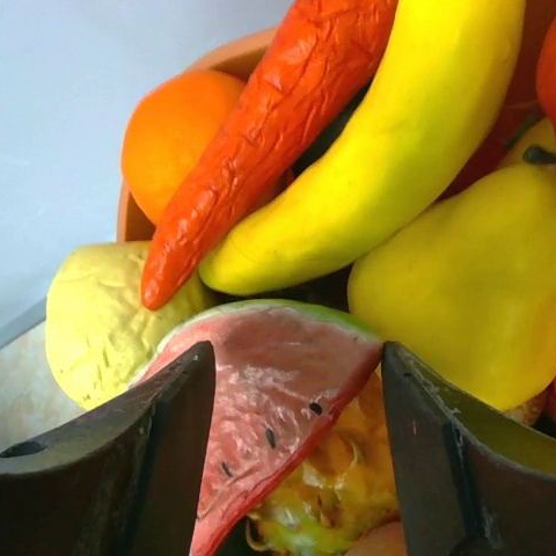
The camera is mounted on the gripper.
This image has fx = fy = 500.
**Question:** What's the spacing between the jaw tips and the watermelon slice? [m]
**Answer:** 0.011

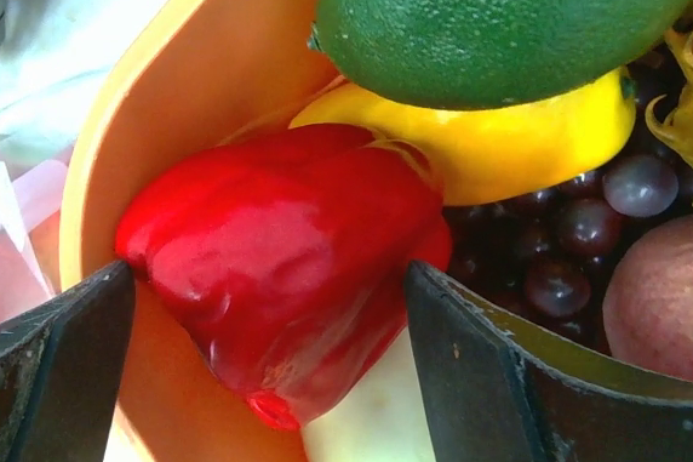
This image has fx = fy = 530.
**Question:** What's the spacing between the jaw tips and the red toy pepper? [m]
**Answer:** 0.024

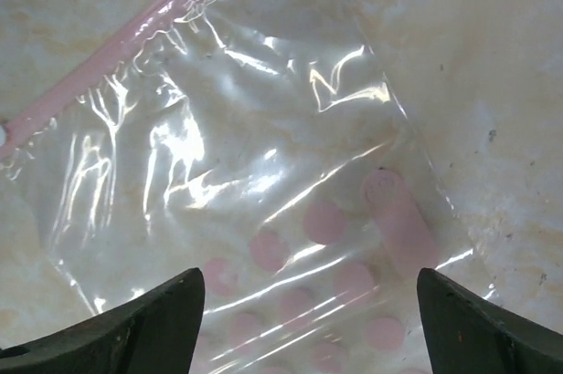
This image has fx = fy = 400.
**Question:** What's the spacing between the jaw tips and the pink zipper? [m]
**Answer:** 0.191

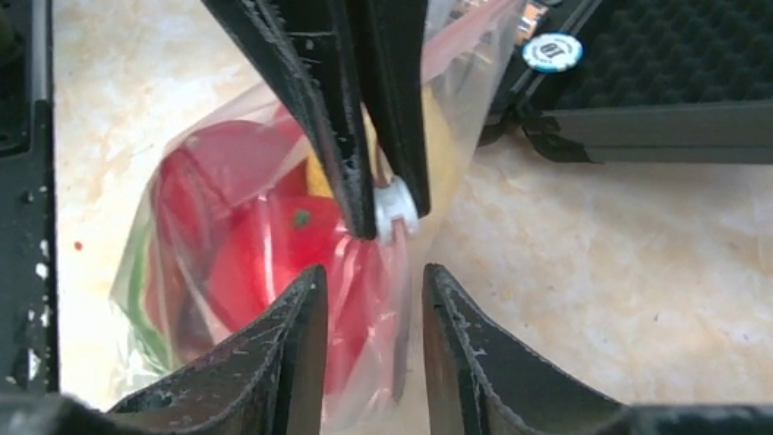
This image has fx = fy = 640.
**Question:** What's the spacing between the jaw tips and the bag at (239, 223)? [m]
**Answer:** 0.097

